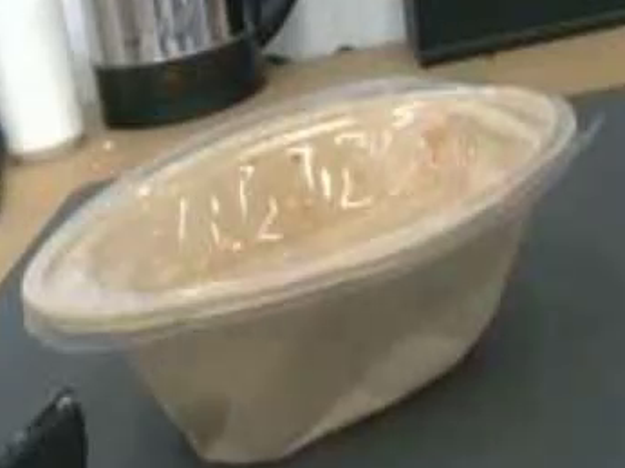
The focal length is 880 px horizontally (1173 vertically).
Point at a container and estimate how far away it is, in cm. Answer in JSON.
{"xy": [307, 311], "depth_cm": 27.5}
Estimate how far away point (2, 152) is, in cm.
77.0
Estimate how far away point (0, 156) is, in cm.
74.1
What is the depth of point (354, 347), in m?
0.295
